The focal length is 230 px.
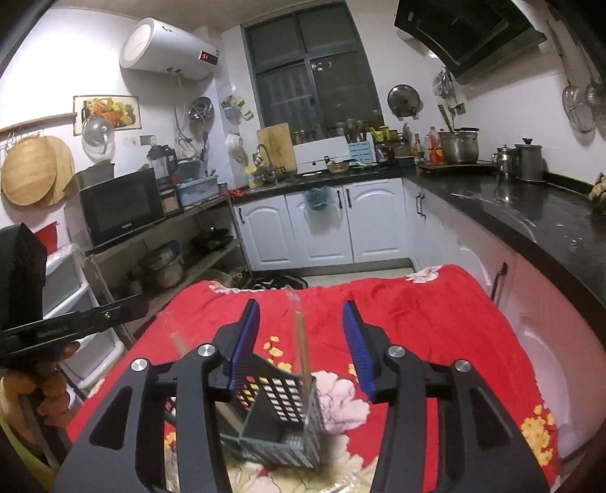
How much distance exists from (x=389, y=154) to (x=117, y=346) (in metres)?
2.200

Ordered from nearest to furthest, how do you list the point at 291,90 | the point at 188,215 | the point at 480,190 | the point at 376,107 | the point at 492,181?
the point at 480,190 < the point at 492,181 < the point at 188,215 < the point at 376,107 < the point at 291,90

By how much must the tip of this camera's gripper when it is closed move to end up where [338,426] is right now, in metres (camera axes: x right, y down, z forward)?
(0.046, 0.186, 0.096)

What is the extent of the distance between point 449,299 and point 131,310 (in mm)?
487

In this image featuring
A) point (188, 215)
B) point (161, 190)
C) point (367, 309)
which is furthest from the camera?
point (188, 215)

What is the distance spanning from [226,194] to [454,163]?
150.5 centimetres

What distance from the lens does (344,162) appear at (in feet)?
5.876

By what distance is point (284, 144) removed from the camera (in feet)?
6.441

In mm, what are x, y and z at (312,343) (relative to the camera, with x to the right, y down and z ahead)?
(19, 166, 387)

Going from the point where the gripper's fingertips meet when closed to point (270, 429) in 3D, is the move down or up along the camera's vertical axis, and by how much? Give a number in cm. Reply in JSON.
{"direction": "down", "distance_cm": 17.0}

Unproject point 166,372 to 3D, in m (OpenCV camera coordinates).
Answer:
(-0.051, 0.046, 0.068)

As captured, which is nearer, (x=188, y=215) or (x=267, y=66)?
(x=188, y=215)

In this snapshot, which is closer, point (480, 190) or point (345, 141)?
point (480, 190)

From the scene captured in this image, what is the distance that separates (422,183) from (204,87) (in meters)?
1.984

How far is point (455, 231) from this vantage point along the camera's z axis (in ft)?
2.020

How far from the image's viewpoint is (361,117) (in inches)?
70.86

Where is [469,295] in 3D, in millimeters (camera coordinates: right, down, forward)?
(326, 91, 358)

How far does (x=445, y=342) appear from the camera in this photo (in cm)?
29.2

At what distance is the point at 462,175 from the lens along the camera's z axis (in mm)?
782

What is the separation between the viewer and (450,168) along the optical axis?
0.853 meters

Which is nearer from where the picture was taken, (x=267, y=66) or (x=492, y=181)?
(x=492, y=181)

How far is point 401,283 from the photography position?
48.7cm

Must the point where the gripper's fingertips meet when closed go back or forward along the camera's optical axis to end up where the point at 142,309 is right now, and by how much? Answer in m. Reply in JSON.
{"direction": "forward", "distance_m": 0.029}

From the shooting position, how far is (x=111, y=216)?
73.5cm

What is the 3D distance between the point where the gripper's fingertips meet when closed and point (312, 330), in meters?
0.308

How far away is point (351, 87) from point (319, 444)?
91.70 inches

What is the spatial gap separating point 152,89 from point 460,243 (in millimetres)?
2161
